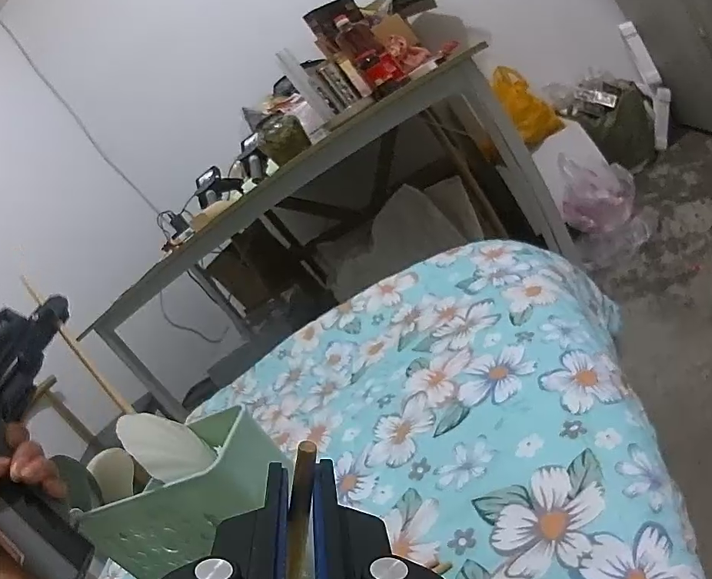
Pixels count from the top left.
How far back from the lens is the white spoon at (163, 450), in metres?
Approximately 0.23 m.
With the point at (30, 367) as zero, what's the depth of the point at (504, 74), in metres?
Approximately 1.32 m.
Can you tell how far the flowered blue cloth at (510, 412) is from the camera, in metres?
Approximately 0.30 m.
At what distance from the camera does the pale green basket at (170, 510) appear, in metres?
Approximately 0.22 m.
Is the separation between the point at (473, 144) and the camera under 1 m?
Nope.
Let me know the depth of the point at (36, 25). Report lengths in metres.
Approximately 1.90 m.
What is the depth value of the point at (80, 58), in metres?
Approximately 1.98 m.
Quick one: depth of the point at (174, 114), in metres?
Approximately 2.08 m.
